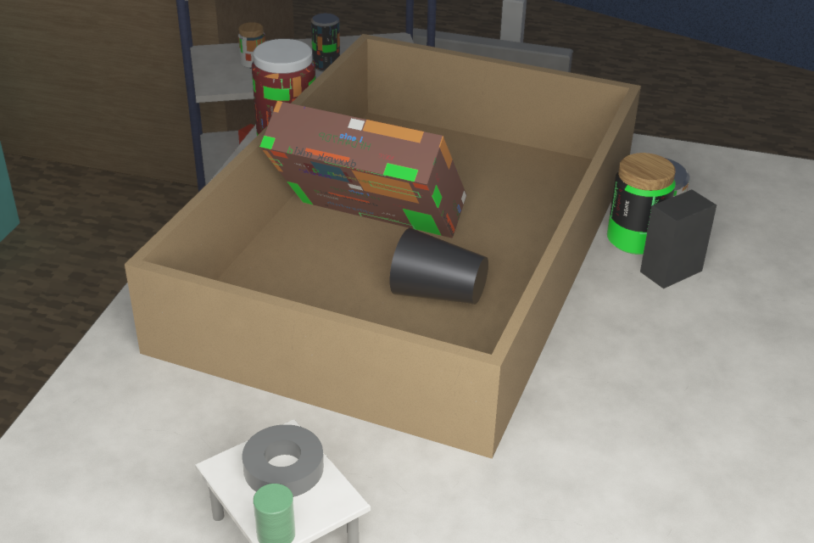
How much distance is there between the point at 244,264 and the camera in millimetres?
1307

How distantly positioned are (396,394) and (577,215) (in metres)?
0.30

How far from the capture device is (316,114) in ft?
4.13

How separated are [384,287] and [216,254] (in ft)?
0.65

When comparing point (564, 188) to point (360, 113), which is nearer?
point (564, 188)

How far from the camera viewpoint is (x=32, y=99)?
3089 mm

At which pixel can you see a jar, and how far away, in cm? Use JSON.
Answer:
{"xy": [638, 198], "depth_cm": 128.7}

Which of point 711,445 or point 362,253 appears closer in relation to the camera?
point 711,445

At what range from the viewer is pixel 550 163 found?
4.934 feet

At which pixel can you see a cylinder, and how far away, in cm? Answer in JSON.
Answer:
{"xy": [274, 514], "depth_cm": 86.5}

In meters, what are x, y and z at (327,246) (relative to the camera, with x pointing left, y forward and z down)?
(0.097, 1.339, -0.031)

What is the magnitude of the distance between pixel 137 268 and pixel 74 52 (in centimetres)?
204.0

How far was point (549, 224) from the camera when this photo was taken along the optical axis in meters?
1.38

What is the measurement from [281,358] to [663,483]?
0.39m

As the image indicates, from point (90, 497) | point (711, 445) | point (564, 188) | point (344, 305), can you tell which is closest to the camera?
point (90, 497)

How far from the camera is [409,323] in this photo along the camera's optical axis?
1222 millimetres

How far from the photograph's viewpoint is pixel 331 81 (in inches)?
57.41

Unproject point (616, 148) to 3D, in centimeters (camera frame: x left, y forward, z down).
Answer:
(-26.0, 135.8, -15.3)

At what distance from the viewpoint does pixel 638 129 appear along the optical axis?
3.41 meters
